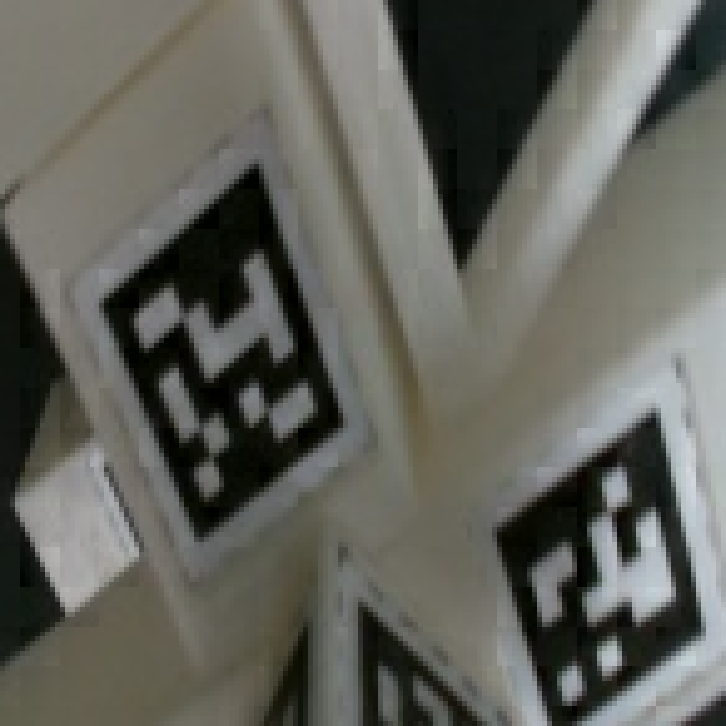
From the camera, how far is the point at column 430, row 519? Close to 8.6 cm.
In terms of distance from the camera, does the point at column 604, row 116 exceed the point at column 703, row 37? Nope
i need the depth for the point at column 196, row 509 Depth: 8.6 cm.
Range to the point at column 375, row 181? The camera is 8.3 cm from the point at column 375, row 181.
